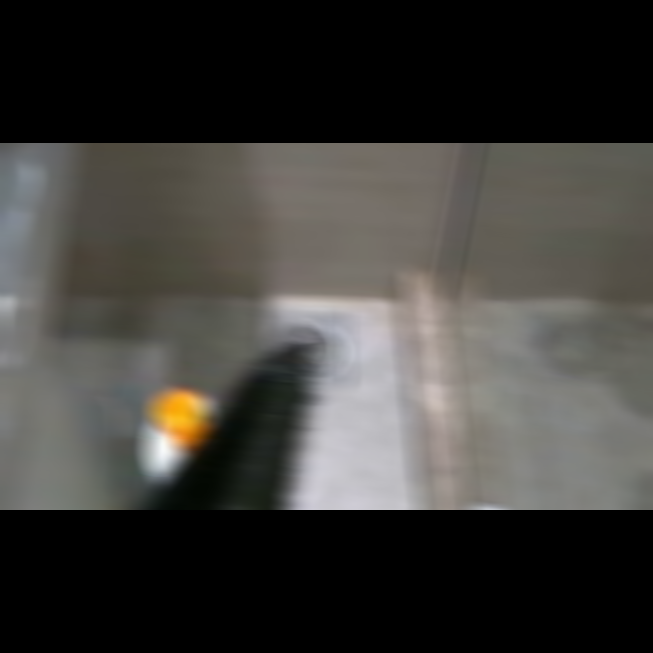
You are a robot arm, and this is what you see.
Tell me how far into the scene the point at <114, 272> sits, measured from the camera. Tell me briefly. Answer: The camera is separated from the point at <114, 272> by 90.5 centimeters.
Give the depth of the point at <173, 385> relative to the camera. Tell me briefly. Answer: Relative to the camera, the point at <173, 385> sits at a depth of 87.2 centimeters.
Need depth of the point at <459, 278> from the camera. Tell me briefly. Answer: From the viewpoint of this photo, the point at <459, 278> is 86.3 centimeters away.
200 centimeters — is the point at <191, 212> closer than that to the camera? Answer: Yes.
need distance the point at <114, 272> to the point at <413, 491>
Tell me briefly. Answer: The estimated distance from the point at <413, 491> to the point at <114, 272> is 41.5 centimeters.
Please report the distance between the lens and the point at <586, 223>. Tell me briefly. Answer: The z-distance from the camera to the point at <586, 223> is 80.9 centimeters.
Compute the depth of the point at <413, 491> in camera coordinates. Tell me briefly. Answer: The estimated depth of the point at <413, 491> from the camera is 78.8 centimeters.
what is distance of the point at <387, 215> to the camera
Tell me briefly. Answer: The point at <387, 215> lies at roughly 82.7 centimeters from the camera.
